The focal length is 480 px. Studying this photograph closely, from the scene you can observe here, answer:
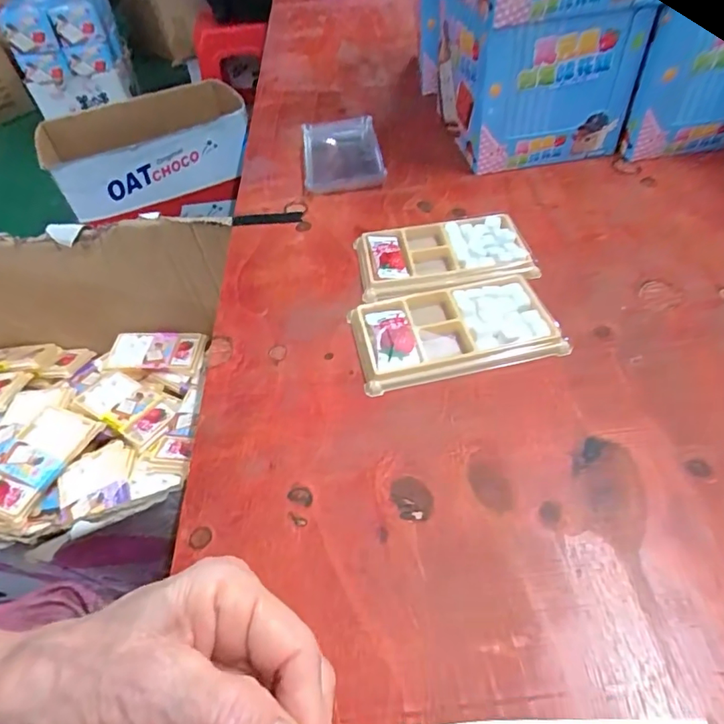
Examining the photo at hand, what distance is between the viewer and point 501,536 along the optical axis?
24.7 centimetres

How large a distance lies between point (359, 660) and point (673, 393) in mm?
239

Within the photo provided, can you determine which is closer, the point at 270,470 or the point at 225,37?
the point at 270,470

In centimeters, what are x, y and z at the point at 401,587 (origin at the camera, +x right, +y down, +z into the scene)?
(1.9, 11.0, 23.7)

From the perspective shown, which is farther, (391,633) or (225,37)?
(225,37)

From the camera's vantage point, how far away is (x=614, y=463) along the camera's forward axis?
10.53 inches

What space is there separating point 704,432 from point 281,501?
0.808 feet

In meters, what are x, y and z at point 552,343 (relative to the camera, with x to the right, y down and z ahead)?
(0.125, -0.012, 0.317)

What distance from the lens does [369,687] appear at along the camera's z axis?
20.9cm

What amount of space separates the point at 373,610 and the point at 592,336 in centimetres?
22.7

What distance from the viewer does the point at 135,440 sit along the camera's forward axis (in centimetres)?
60.5

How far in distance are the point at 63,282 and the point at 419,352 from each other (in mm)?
659

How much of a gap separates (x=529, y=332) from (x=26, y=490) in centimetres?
56.2

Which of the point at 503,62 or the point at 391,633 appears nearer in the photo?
the point at 391,633

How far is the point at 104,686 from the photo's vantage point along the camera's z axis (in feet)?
0.474

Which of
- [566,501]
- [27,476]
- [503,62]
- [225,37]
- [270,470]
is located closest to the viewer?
[566,501]

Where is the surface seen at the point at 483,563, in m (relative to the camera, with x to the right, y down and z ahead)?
(0.060, 0.099, 0.239)

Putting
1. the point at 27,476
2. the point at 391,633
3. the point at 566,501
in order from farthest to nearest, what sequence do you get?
1. the point at 27,476
2. the point at 566,501
3. the point at 391,633

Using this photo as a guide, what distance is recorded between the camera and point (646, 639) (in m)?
0.211

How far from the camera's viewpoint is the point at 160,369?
695 millimetres

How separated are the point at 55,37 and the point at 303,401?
254.3 centimetres

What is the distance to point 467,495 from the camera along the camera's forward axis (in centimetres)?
26.3

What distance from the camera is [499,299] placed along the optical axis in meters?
0.345
